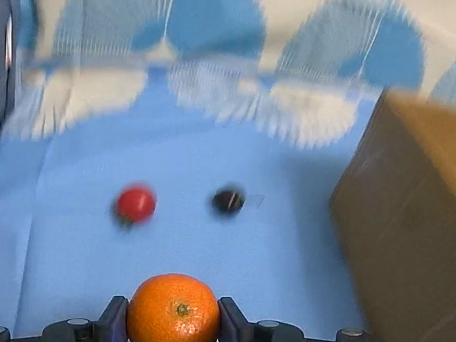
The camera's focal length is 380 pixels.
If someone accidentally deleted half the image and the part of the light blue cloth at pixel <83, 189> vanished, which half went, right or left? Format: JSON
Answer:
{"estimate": "left"}
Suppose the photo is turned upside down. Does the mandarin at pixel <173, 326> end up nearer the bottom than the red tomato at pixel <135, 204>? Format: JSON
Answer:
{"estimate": "no"}
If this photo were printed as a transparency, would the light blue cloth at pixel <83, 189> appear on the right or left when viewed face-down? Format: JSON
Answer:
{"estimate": "right"}
